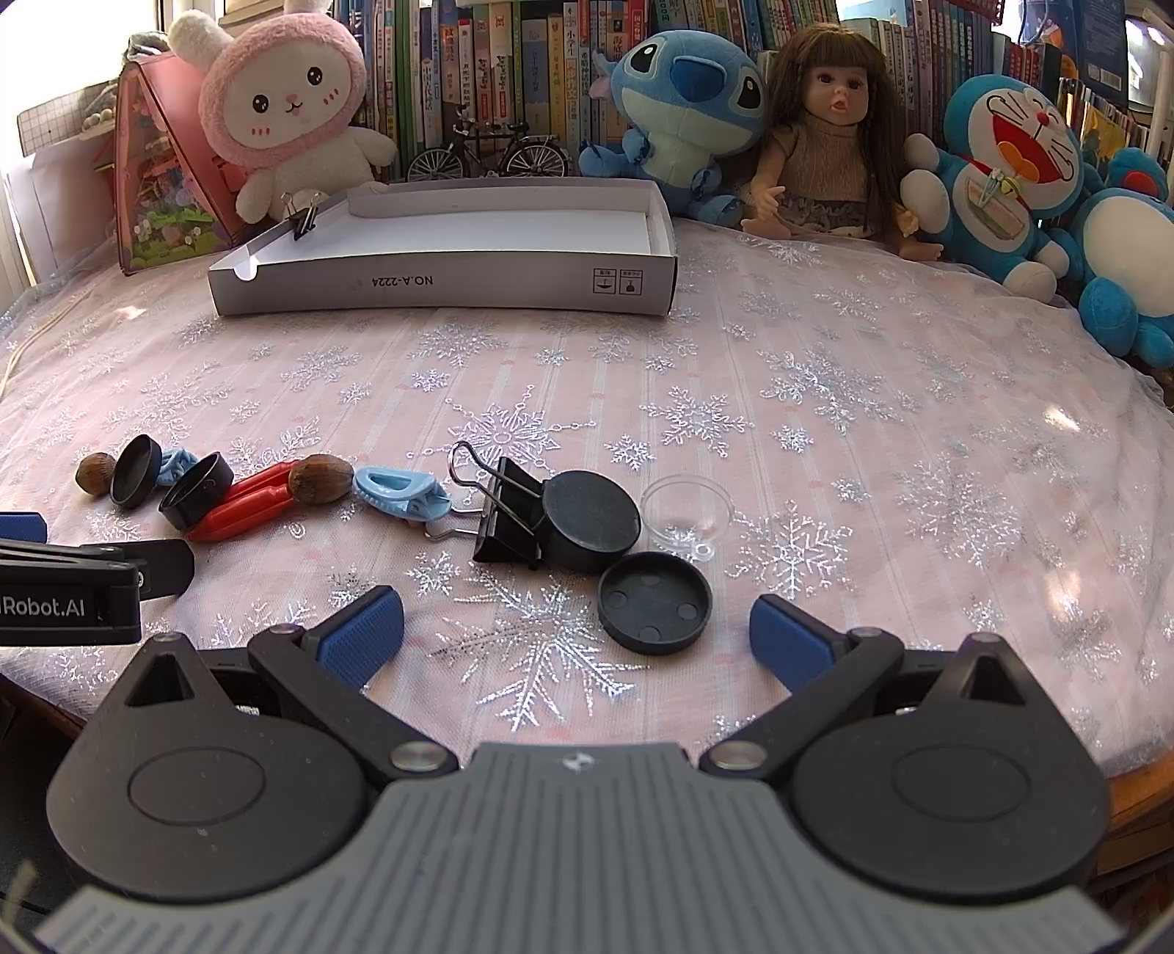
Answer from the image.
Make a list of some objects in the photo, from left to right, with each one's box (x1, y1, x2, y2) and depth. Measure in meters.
1. black round cap: [110, 434, 162, 510], 0.178 m
2. light blue clip: [156, 448, 197, 487], 0.180 m
3. black round cap: [159, 452, 234, 533], 0.161 m
4. pink bunny plush toy: [169, 0, 395, 223], 0.348 m
5. red plastic clip: [187, 461, 297, 542], 0.170 m
6. white cardboard box lid: [211, 178, 676, 280], 0.439 m
7. black binder clip: [282, 192, 324, 241], 0.386 m
8. light blue clip: [352, 467, 452, 524], 0.168 m
9. black miniature bicycle: [406, 105, 570, 181], 0.513 m
10. black binder clip: [449, 441, 641, 575], 0.165 m
11. black round cap: [537, 470, 642, 575], 0.166 m
12. blue Doraemon plush toy: [579, 30, 765, 226], 0.383 m
13. black round cap: [598, 551, 712, 655], 0.157 m
14. clear plastic lid: [640, 474, 733, 564], 0.186 m
15. brown haired doll: [742, 23, 941, 261], 0.416 m

